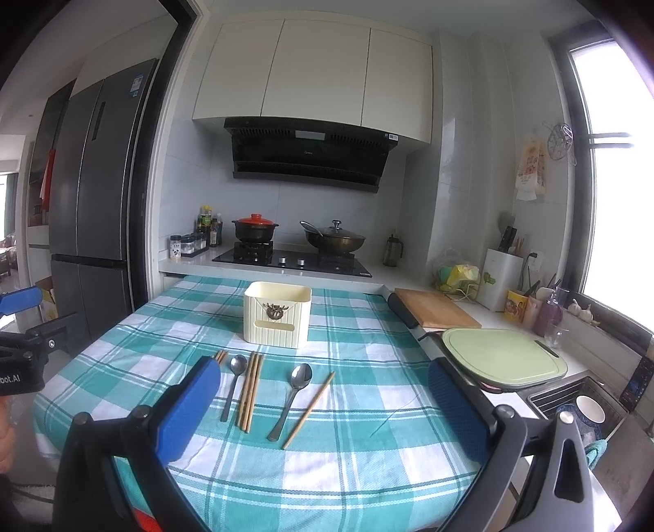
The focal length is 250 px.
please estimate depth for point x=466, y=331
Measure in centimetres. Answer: 62.1
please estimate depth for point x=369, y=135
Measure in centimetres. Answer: 107.7
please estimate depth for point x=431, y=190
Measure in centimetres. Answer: 110.5
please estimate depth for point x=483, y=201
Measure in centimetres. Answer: 93.7
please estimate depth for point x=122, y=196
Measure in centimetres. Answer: 82.5
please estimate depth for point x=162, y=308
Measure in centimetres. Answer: 68.5
